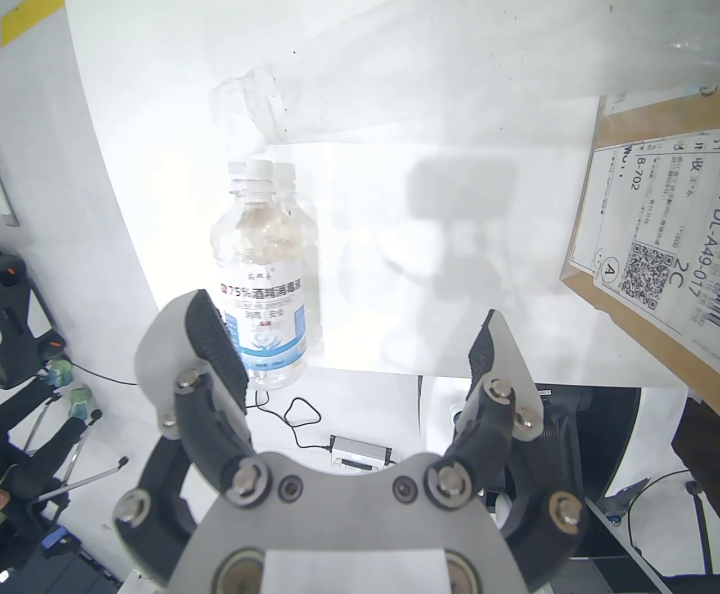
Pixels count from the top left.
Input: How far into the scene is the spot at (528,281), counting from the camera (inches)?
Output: Approx. 8.1 inches.
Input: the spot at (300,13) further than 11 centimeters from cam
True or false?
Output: True.
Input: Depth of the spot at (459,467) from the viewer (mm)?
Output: Approx. 60 millimeters.
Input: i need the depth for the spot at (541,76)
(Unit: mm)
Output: Approx. 152 millimeters.
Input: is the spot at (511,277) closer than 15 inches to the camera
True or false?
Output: True.
